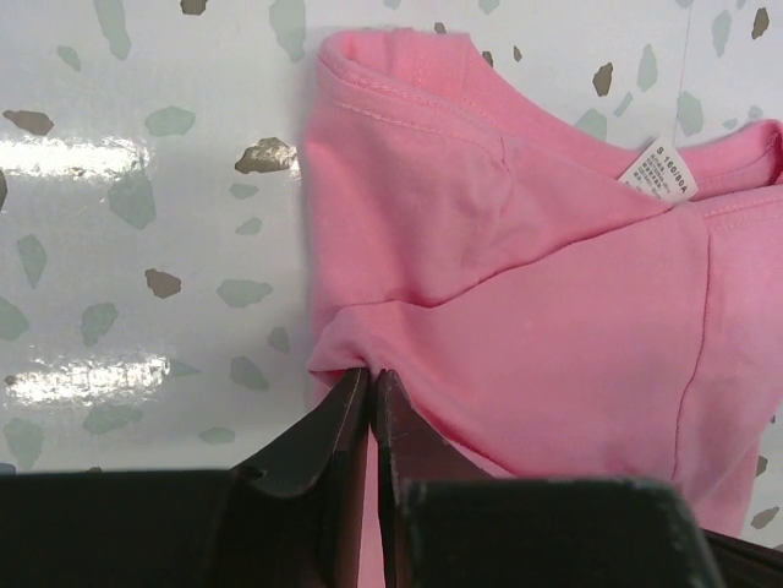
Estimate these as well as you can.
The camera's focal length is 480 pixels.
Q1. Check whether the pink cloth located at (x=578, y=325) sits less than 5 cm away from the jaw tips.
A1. nope

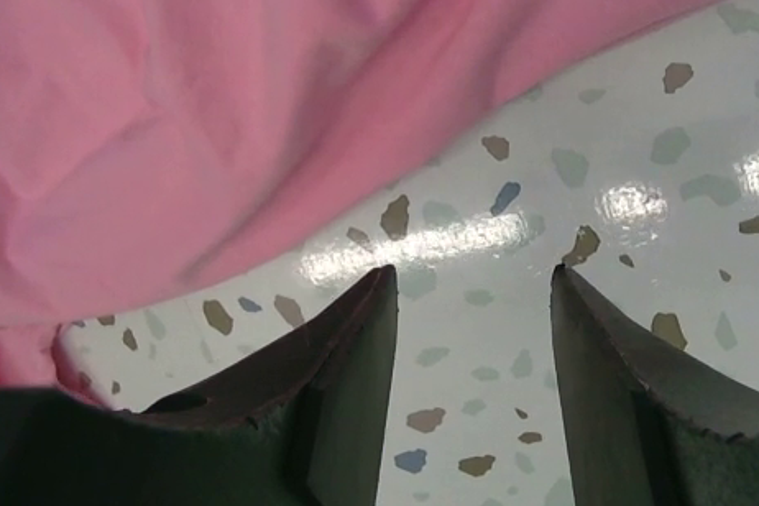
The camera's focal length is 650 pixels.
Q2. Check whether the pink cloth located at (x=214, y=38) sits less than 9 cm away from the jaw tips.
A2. nope

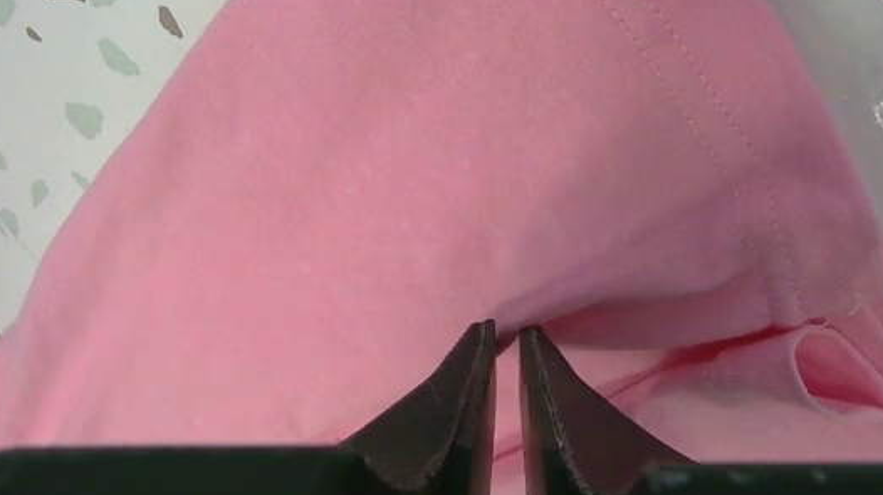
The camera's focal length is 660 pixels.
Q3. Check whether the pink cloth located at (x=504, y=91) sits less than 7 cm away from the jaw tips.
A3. yep

